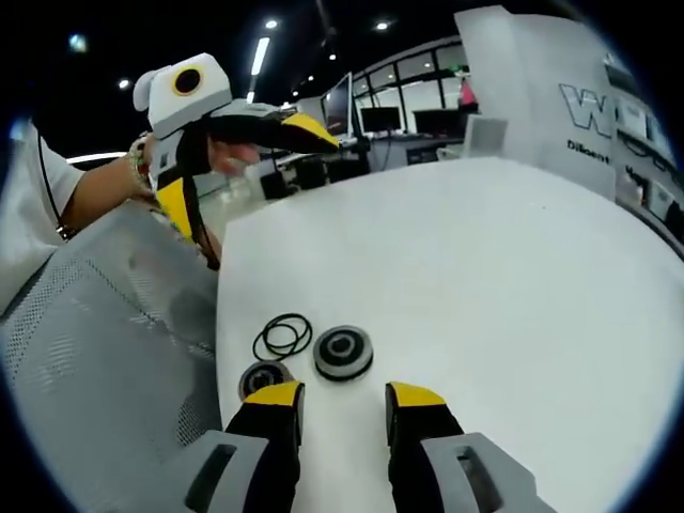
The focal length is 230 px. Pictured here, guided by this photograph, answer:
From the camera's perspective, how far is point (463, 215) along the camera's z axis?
0.33 m

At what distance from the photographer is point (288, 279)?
26.4 centimetres

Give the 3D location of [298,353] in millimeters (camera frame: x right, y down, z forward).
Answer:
(-38, 67, 174)

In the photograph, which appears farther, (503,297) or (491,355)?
(503,297)

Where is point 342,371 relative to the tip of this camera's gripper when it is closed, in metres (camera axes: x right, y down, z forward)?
(-0.006, 0.003, 0.011)

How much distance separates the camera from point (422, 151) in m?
1.75

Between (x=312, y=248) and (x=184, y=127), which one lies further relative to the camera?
(x=312, y=248)

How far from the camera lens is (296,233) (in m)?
0.37

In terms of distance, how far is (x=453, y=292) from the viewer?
0.20 meters

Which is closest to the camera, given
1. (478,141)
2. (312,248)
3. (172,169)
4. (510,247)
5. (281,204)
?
(172,169)

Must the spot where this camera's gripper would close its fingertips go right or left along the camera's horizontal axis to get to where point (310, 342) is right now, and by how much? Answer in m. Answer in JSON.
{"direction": "left", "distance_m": 0.033}

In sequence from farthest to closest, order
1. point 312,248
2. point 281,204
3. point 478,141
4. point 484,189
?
point 478,141 > point 281,204 > point 484,189 > point 312,248

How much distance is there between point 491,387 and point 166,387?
0.27m

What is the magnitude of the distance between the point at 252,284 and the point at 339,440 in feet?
0.70

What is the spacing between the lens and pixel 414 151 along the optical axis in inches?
69.11

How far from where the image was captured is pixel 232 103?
0.481 feet

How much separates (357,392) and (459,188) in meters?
0.48

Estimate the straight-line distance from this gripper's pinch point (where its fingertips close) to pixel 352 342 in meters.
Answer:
0.03

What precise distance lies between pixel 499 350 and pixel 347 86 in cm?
74.8

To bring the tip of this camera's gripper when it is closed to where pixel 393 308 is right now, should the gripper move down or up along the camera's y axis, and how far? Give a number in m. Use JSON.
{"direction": "up", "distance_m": 0.029}

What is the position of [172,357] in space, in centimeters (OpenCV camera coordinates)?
(-17.6, 8.8, 16.9)

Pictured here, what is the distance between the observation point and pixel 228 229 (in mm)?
485

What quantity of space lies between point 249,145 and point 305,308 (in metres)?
0.17

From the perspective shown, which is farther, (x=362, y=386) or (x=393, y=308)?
(x=393, y=308)

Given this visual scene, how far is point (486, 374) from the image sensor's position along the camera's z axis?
12.5 cm

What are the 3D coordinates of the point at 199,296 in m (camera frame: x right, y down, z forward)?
(-0.202, 0.035, 0.266)

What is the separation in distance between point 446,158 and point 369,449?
5.953 feet
